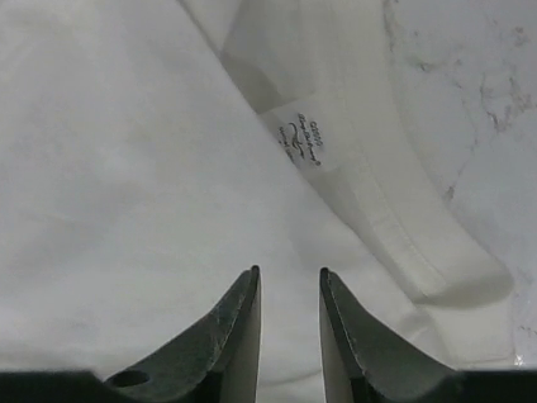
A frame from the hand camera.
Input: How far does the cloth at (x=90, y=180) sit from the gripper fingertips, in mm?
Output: 96
